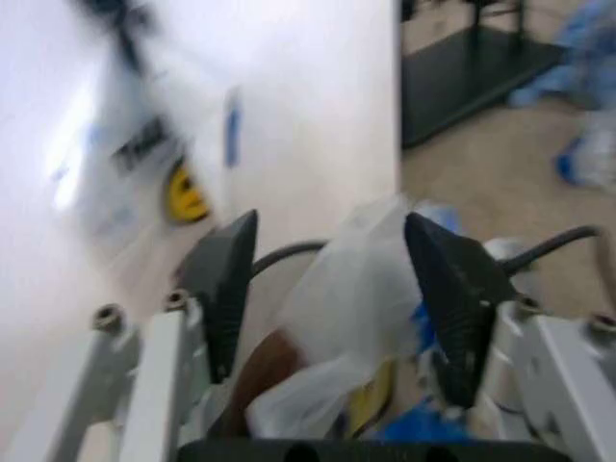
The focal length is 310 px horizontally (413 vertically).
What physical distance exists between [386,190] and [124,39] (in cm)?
62.8

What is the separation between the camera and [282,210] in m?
0.578

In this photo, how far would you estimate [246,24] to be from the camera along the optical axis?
0.430 m

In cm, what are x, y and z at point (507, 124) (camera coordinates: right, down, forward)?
(67.4, -27.3, 102.5)

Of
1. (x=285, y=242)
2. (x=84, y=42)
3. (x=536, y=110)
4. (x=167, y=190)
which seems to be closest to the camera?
(x=84, y=42)

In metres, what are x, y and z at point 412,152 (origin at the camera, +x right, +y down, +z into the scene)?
(0.373, -0.211, 1.072)

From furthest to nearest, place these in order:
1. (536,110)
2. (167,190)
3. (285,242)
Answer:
1. (536,110)
2. (285,242)
3. (167,190)

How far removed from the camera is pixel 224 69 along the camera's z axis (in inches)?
16.81

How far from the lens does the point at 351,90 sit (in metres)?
0.613

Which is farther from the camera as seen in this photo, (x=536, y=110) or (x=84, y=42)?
(x=536, y=110)

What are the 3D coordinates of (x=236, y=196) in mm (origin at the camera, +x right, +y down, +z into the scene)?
(-107, -45, 500)

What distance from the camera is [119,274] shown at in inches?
15.42

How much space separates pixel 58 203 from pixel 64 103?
7.8 cm

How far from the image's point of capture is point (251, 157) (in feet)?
1.633

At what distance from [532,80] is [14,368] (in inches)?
55.46

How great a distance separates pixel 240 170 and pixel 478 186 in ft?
2.406

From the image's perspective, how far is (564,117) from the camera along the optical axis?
3.183 feet

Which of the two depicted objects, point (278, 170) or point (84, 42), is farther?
point (278, 170)

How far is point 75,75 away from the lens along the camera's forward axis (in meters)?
0.321

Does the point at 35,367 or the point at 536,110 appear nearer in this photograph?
the point at 35,367

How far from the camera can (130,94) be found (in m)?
0.354

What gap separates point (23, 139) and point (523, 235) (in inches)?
36.98
